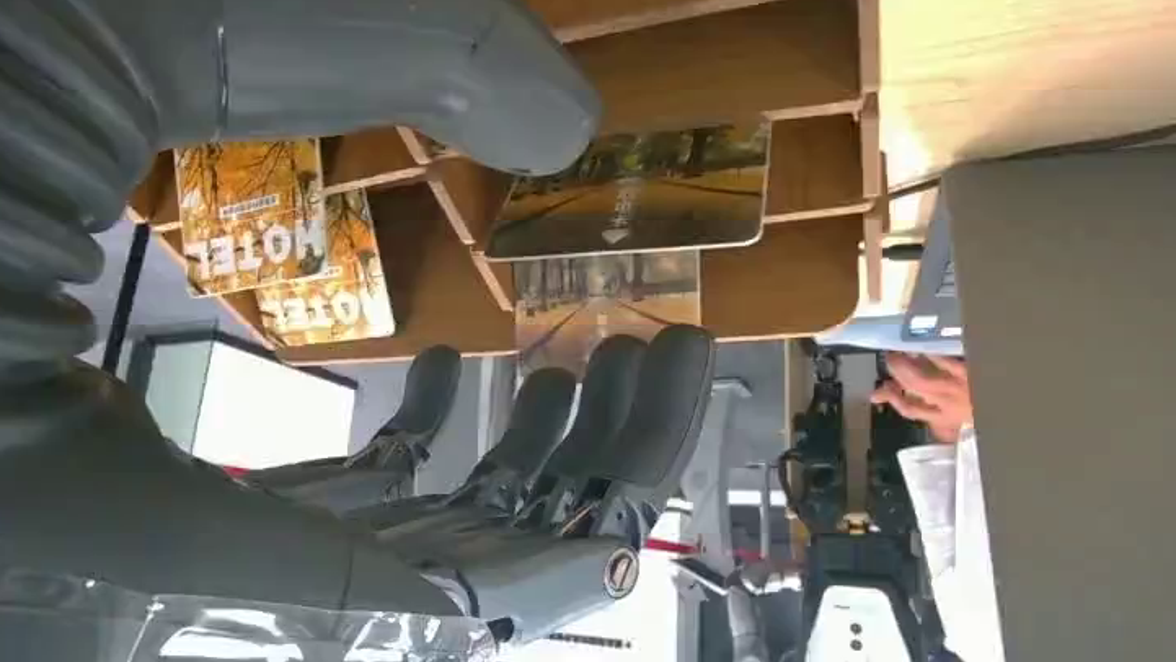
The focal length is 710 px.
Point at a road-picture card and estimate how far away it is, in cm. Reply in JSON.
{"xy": [636, 188], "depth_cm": 14.1}
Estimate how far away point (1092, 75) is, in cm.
27.3
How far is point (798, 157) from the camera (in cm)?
16.5
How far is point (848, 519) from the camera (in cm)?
189.3
